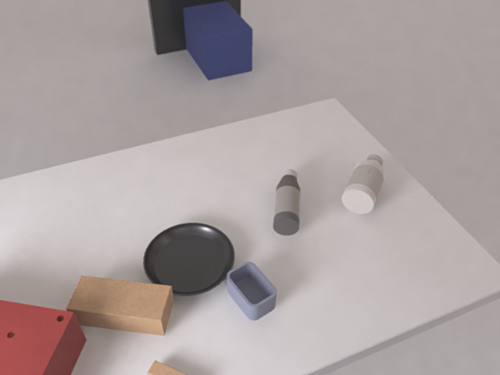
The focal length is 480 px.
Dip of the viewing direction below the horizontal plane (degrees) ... 44
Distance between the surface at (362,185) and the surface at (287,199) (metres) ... 0.128
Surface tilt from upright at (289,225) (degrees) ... 0
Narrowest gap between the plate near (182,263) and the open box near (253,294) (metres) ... 0.004
